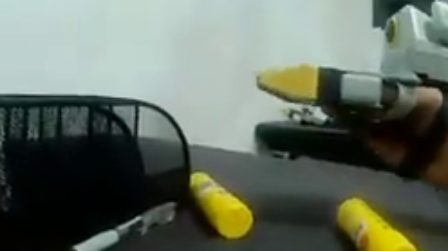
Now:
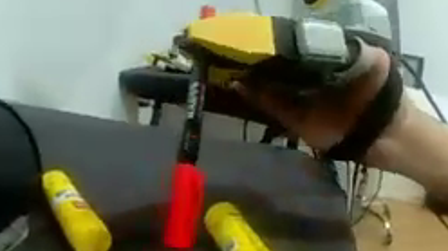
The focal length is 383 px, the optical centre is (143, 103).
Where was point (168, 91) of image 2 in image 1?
[303, 140]
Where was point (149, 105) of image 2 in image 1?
[283, 157]
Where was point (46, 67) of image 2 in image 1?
[187, 110]
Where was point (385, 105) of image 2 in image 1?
moved
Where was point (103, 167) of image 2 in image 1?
[244, 182]
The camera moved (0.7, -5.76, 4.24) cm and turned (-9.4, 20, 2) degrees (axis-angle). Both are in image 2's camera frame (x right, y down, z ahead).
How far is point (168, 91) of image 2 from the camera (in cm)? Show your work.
In image 1: (303, 140)
Lens distortion: too large to triangulate
Depth by eye ≈ 135.5 cm
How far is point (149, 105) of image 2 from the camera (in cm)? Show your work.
In image 1: (283, 157)
Lens distortion: too large to triangulate
Depth by eye ≈ 145.3 cm
